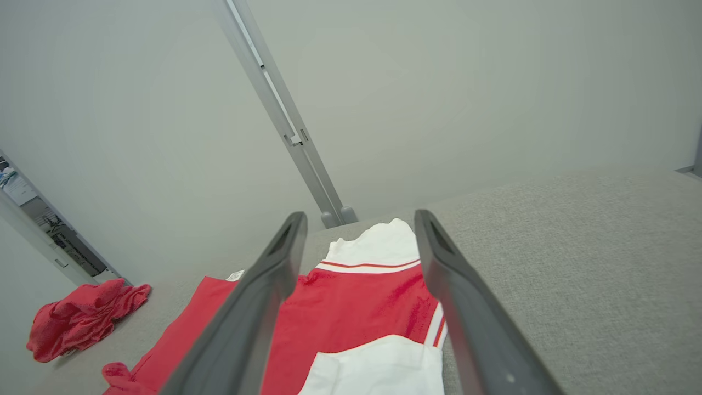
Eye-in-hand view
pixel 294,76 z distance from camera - 0.671 m
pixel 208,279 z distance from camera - 0.451 m
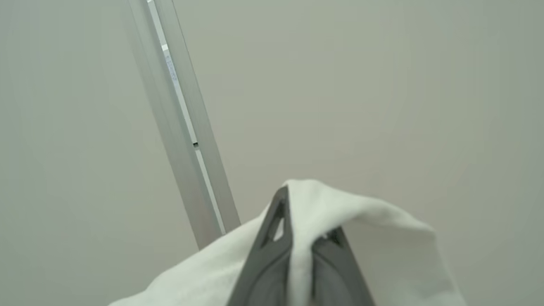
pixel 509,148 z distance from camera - 0.394 m
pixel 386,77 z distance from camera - 0.431 m
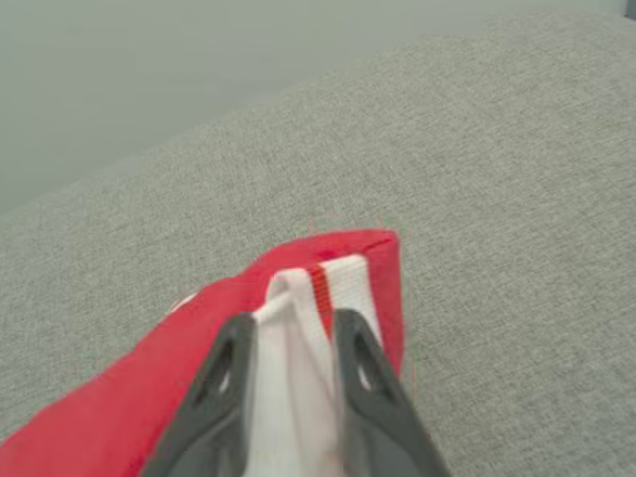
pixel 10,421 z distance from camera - 0.184 m
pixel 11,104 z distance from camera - 0.555 m
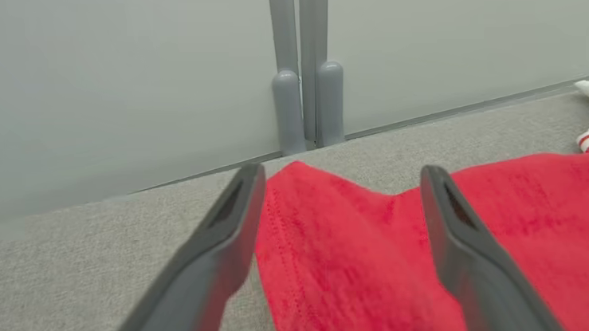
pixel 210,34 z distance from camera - 0.488 m
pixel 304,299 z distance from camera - 0.178 m
